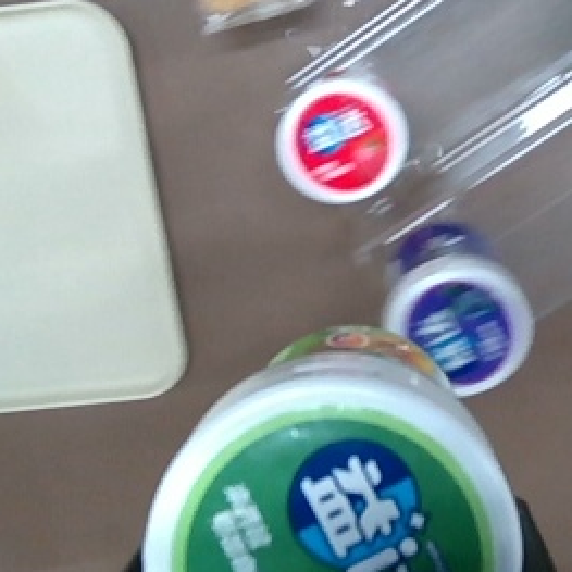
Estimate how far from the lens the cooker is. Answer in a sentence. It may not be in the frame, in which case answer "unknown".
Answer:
unknown
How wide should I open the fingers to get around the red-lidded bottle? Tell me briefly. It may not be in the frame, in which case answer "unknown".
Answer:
Something like 5.7 cm.
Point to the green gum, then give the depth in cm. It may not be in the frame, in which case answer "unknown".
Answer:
[333, 566], 11.9 cm
